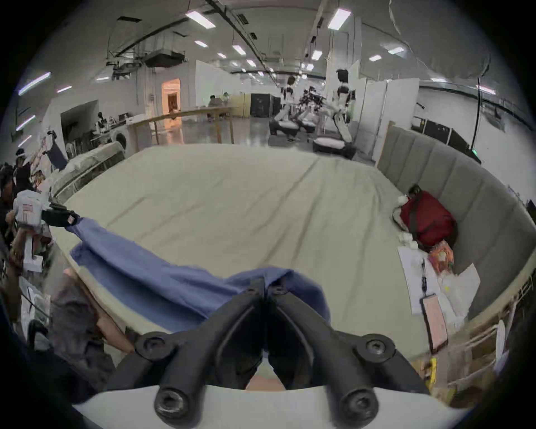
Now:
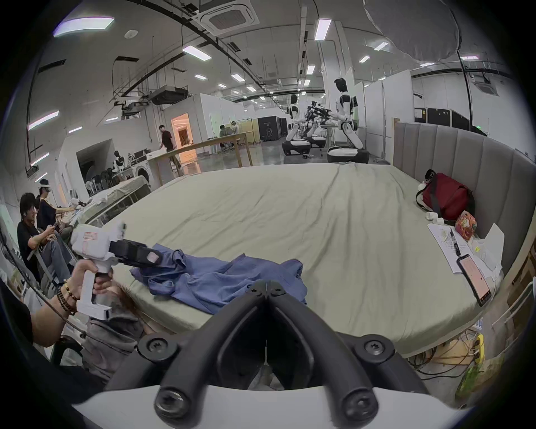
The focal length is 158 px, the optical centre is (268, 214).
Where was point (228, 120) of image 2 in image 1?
[221, 90]
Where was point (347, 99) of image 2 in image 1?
[346, 90]
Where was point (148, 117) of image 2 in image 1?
[138, 78]
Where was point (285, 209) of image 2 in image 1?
[240, 201]
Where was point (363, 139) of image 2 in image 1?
[353, 133]
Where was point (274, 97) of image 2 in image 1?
[273, 75]
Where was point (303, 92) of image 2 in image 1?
[304, 75]
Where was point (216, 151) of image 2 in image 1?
[202, 121]
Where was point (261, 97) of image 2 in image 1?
[260, 73]
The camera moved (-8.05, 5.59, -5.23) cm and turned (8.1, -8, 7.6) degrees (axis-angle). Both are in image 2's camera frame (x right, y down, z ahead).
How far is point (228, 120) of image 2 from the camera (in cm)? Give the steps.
Same point in image 1: (221, 90)
Lens distortion: too large to triangulate
Estimated depth ≈ 718.8 cm
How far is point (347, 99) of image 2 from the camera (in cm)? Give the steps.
Same point in image 1: (346, 90)
Lens distortion: too large to triangulate
Estimated depth ≈ 173.5 cm
